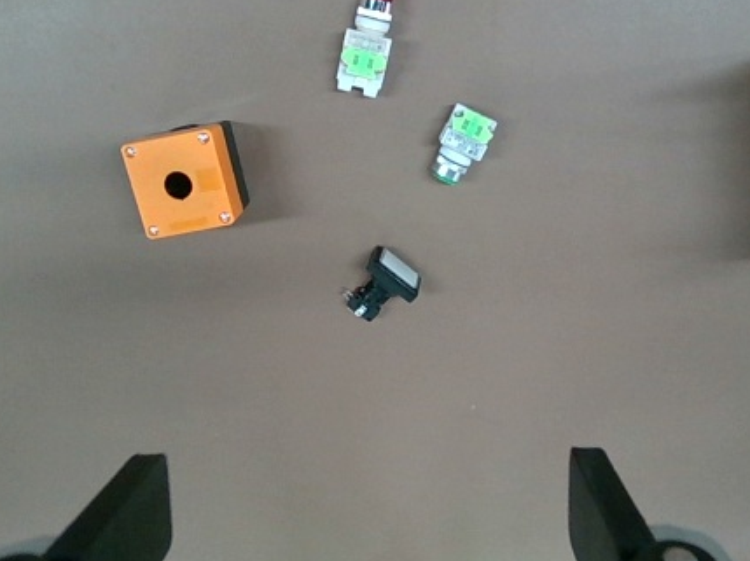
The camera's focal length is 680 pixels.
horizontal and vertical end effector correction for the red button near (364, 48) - left by 3.1 centimeters; up by 15.8 centimeters
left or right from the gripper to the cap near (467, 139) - right
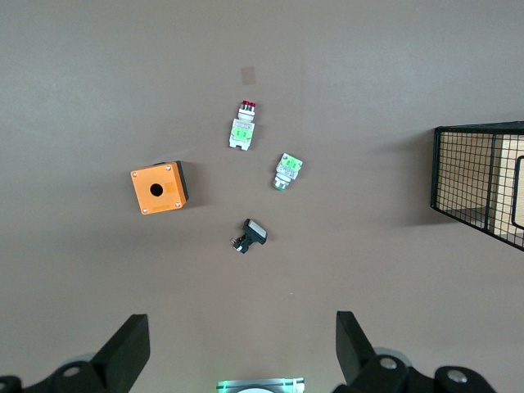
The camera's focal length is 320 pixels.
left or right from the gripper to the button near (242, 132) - left
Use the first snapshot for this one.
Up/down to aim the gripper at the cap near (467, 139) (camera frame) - up
